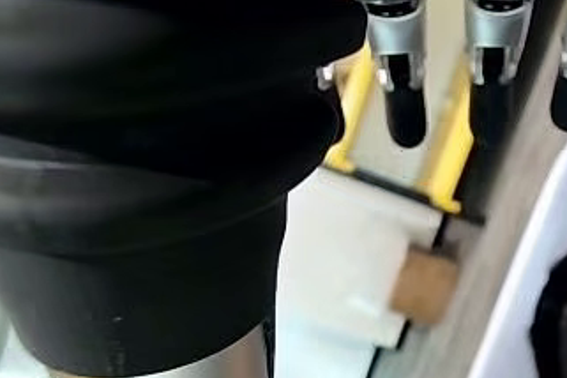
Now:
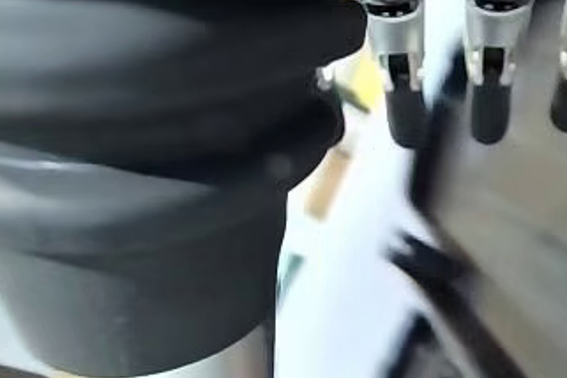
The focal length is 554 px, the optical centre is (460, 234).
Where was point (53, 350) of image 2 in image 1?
on the gripper
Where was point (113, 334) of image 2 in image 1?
on the gripper
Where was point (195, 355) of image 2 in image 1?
on the gripper
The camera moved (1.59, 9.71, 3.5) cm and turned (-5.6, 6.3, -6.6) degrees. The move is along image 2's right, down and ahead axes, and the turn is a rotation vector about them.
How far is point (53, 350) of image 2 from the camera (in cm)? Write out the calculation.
Same point in image 1: it moves with the camera, so can't triangulate
Depth by eye ≈ 6.3 cm
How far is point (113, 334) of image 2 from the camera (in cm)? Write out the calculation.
Same point in image 1: it moves with the camera, so can't triangulate
Depth by eye ≈ 6.2 cm
